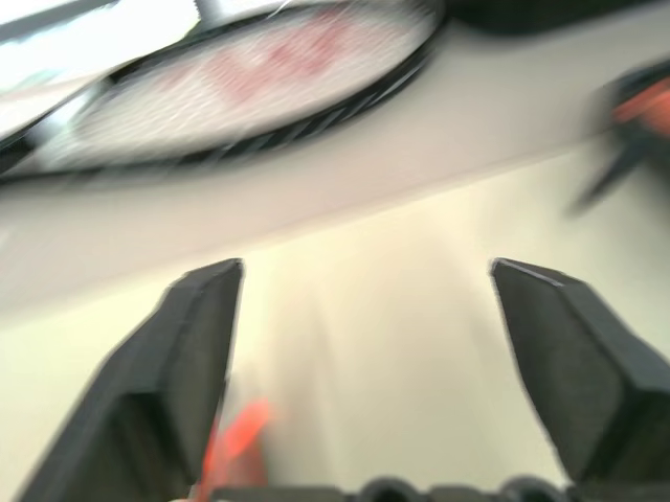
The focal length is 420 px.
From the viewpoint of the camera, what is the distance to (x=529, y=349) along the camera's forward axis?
3.43 inches

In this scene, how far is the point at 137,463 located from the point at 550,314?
0.077m

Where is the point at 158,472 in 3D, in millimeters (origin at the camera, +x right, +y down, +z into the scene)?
(-30, 37, 69)

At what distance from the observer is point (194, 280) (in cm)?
8.3

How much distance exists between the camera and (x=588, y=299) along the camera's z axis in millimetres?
73

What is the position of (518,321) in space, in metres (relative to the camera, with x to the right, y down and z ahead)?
(0.042, 0.015, 0.093)

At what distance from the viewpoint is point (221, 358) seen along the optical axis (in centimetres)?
8.4

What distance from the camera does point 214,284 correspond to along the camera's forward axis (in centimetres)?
8.2

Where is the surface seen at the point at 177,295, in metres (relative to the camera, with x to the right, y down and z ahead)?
(-0.029, 0.008, 0.076)

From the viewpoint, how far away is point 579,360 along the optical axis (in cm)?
6.9

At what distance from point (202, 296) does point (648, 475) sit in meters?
0.077

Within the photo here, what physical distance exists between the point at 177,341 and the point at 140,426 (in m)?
0.014

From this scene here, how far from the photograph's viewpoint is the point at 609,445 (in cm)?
6.5

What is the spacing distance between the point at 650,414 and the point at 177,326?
74 millimetres

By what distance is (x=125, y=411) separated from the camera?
62mm

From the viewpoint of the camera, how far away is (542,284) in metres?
0.082
